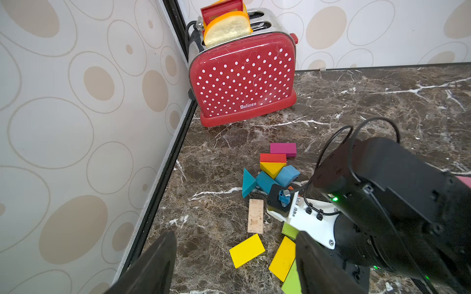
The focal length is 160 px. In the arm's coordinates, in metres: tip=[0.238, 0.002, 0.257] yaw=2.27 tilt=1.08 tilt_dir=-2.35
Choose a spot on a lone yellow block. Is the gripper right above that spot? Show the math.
Lone yellow block: pixel (246, 251)
Where the gripper would land: (255, 258)
Gap right in the picture ≈ -0.017 m
Gap up in the picture ≈ 0.011 m
Picture right, in the arm's axes = (cos(yaw), sin(yaw)) = (cos(2.27), sin(2.27)) = (-0.644, 0.765)
Picture up, in the arm's axes = (-sin(yaw), cos(yaw)) = (-0.765, -0.644)
Move = gap right × picture right + gap up × picture up = -0.017 × (-0.644, 0.765) + 0.011 × (-0.765, -0.644) = (0.003, -0.020) m
Target = tip + move = (0.238, 0.002) + (0.003, -0.020) = (0.241, -0.018) m
Length of the move = √(0.003² + (-0.020)²) = 0.02022 m
Lined up (within 0.02 m)? 0.02022 ≥ 0.02, so no
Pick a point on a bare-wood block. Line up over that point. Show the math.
Bare-wood block: pixel (255, 216)
Where the gripper would land: (255, 258)
Gap right in the picture ≈ 0.005 m
Gap up in the picture ≈ 0.066 m
Picture right, in the arm's axes = (cos(yaw), sin(yaw)) = (cos(2.27), sin(2.27)) = (-0.644, 0.765)
Picture up, in the arm's axes = (-sin(yaw), cos(yaw)) = (-0.765, -0.644)
Move = gap right × picture right + gap up × picture up = 0.005 × (-0.644, 0.765) + 0.066 × (-0.765, -0.644) = (-0.054, -0.039) m
Target = tip + move = (0.238, 0.002) + (-0.054, -0.039) = (0.184, -0.037) m
Length of the move = √((-0.054)² + (-0.039)²) = 0.067 m
Lined up to begin with (within 0.02 m)? 0.067 ≥ 0.02, so no
